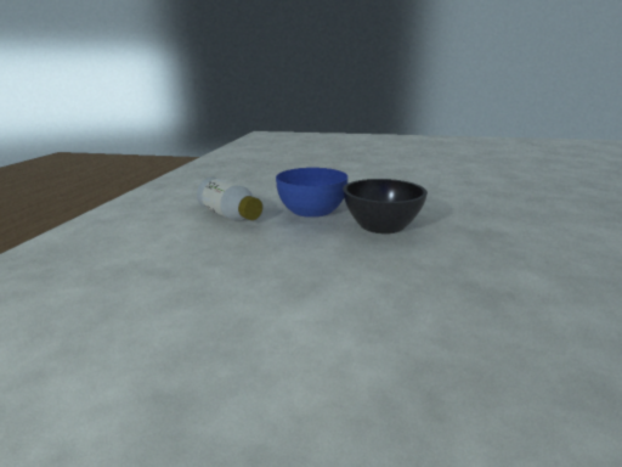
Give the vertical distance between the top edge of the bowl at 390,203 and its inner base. 46 millimetres
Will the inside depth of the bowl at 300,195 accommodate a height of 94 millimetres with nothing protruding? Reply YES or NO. NO
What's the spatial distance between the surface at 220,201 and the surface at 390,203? 218 millimetres
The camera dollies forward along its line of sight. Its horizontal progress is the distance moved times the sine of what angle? 67 degrees
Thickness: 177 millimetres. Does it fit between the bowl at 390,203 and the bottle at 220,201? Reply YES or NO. NO
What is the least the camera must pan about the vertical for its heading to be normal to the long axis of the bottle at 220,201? 45 degrees
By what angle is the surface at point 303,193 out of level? 85 degrees
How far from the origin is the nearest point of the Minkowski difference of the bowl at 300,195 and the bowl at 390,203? 7 millimetres
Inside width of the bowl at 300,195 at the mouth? 98 millimetres
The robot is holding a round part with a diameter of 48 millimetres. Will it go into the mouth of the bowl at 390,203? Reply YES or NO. YES
